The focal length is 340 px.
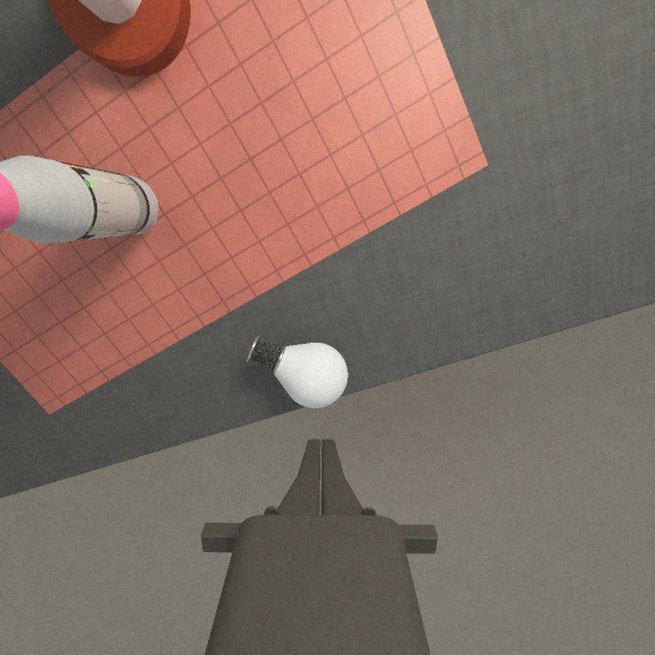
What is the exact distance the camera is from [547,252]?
29.4 centimetres

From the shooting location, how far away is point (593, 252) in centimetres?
29.4

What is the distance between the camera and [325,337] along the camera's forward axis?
319mm

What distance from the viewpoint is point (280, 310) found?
0.312m

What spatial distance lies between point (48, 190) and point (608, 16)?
381mm

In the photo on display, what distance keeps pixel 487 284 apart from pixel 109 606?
2178 mm

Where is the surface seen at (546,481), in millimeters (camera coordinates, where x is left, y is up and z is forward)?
(-865, -606, 1356)

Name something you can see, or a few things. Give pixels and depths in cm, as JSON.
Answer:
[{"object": "bulb", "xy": [304, 371], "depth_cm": 27.4}, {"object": "bottle", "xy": [71, 201], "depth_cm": 19.0}]

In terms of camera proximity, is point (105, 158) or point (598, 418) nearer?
point (105, 158)

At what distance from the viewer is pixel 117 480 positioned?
1.367m

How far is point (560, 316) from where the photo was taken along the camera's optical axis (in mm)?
312

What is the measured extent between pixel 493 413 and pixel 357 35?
4.216ft

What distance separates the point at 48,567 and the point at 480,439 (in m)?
1.929

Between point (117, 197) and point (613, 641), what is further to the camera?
point (613, 641)

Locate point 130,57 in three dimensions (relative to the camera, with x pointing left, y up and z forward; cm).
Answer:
(13.5, 18.5, 23.6)

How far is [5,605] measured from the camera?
1.592 metres

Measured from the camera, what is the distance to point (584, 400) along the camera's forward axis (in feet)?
4.081

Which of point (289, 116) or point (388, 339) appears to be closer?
point (289, 116)
